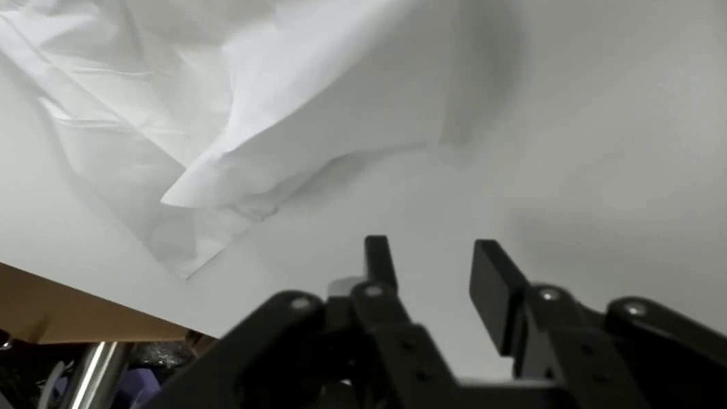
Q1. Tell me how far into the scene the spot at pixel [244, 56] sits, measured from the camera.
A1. 28.6 cm

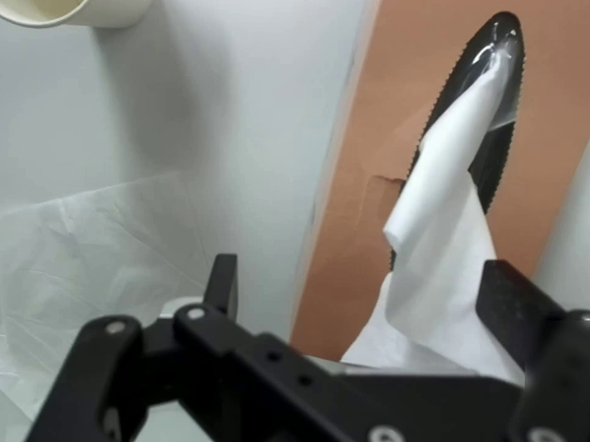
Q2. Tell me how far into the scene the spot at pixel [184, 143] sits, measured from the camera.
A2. 35.4 cm

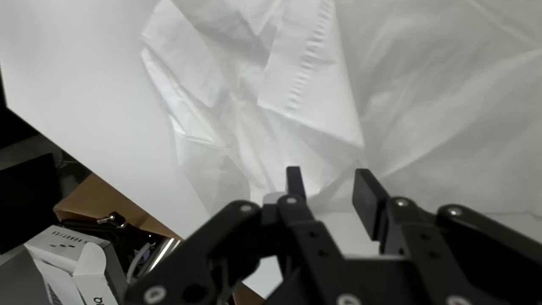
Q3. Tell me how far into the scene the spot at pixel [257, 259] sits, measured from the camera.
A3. 12.1 cm

